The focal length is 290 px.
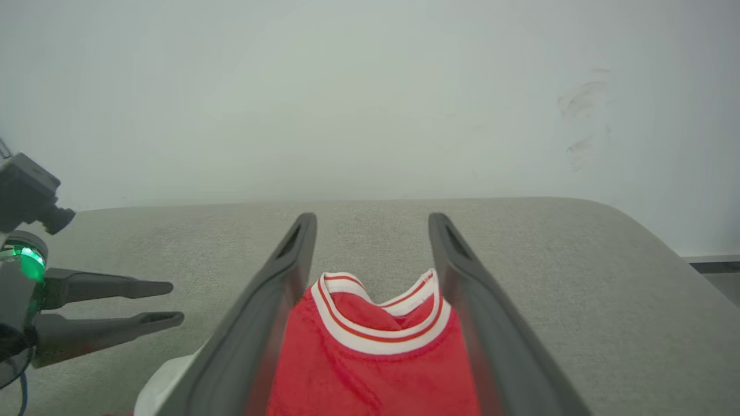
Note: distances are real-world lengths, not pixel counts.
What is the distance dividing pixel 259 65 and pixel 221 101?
11.8 cm

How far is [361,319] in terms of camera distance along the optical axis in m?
0.24

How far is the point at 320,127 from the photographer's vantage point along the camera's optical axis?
0.59m

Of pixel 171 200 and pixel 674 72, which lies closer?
pixel 674 72

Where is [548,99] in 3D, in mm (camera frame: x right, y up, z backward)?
(338, 199, -520)

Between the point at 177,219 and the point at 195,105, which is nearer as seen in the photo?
the point at 177,219

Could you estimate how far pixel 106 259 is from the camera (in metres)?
0.38

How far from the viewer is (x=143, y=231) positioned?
0.44m

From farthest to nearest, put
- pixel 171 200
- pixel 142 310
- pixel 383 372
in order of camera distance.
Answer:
pixel 171 200 → pixel 142 310 → pixel 383 372

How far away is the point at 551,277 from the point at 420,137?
371 millimetres

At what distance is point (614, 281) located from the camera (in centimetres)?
28.3

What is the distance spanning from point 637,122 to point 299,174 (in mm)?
697

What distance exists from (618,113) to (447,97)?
32.8 cm

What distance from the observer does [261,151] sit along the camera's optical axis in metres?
0.63

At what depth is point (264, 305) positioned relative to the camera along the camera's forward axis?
71 mm

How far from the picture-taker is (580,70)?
48.9 centimetres

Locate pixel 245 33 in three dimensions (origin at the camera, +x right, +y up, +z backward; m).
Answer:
(-0.229, 0.320, -0.516)

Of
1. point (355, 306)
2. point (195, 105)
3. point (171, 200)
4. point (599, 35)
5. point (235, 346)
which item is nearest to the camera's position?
point (235, 346)

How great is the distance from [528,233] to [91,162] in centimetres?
99.2

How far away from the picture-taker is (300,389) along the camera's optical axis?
0.640 ft

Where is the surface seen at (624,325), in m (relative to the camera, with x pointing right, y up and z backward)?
(0.229, -0.107, -0.240)

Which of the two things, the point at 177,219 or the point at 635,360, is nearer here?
the point at 635,360

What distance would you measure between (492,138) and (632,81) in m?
0.26
